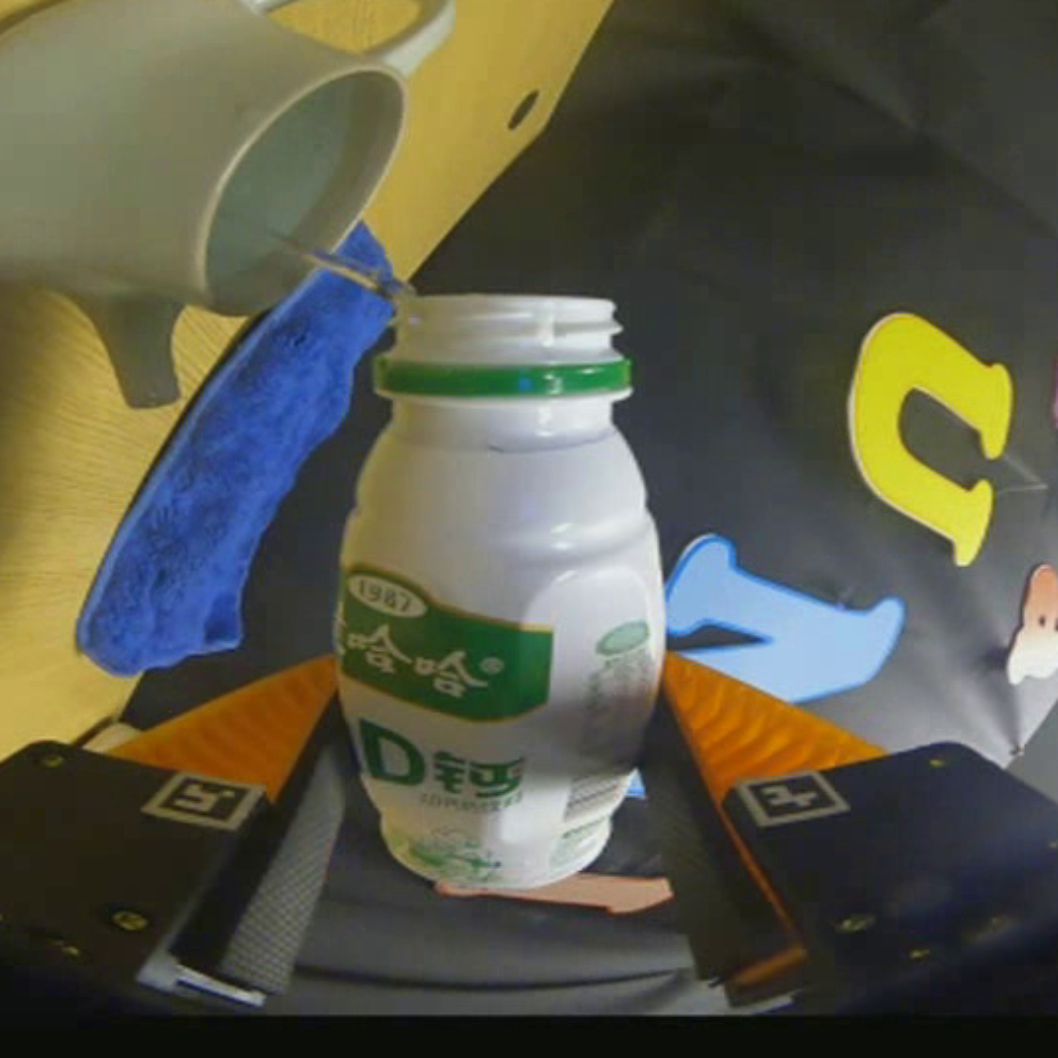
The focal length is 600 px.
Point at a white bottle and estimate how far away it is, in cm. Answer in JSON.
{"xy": [504, 606], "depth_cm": 8.4}
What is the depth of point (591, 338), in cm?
8.8
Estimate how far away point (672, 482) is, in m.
0.520
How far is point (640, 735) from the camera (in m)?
0.107
